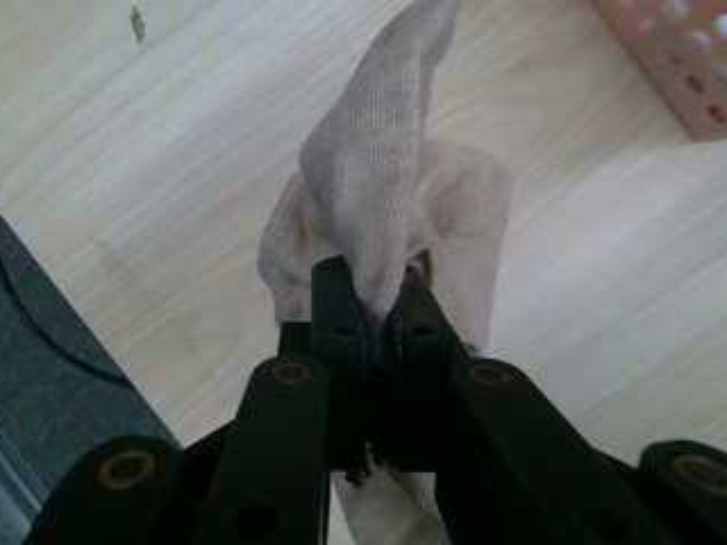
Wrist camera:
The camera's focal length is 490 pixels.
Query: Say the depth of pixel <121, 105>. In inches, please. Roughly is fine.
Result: 9 inches.
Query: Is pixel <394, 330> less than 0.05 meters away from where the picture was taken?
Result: No.
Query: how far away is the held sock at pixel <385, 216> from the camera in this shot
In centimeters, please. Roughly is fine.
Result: 9 centimeters.
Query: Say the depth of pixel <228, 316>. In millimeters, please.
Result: 237 millimeters.
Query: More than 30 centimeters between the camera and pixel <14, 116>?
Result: No.
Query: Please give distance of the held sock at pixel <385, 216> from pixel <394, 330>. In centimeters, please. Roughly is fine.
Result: 2 centimeters.
